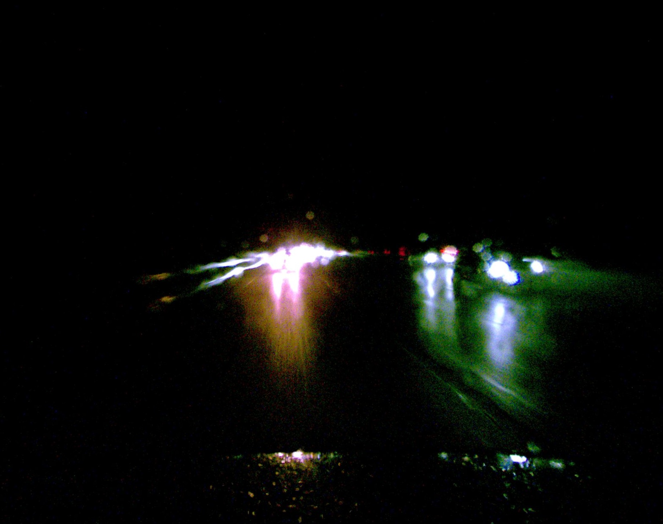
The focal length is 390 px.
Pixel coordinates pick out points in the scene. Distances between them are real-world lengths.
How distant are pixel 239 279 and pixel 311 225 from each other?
1959cm

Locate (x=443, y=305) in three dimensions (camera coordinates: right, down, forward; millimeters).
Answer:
(3048, 1191, 11145)

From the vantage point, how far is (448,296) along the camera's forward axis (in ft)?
43.0

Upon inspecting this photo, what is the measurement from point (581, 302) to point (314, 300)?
7.43 meters

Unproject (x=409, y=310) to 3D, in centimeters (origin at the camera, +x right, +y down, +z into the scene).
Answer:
(199, 127, 1038)

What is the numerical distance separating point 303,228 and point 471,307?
8.52m

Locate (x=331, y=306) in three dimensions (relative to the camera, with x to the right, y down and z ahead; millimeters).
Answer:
(-13, 1304, 11563)

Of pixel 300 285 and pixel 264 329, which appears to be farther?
pixel 300 285

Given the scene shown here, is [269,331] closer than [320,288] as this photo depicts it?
Yes

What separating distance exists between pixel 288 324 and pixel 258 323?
28.4 inches

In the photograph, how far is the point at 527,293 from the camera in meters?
13.5

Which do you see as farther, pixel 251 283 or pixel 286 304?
pixel 251 283

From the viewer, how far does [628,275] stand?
1798 cm

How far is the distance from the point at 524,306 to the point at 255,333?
23.8ft

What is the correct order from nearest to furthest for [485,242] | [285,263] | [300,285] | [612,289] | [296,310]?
[485,242], [296,310], [612,289], [300,285], [285,263]

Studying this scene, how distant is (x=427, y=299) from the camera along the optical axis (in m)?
12.6

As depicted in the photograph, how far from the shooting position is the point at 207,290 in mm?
16324

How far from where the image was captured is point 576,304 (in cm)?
1100

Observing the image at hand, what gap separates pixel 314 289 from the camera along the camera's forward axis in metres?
16.2

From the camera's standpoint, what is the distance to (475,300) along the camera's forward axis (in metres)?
12.0

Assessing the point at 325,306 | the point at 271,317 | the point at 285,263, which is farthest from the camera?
the point at 285,263

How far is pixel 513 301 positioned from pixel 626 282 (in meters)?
7.25

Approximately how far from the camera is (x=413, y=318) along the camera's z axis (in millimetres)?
9443
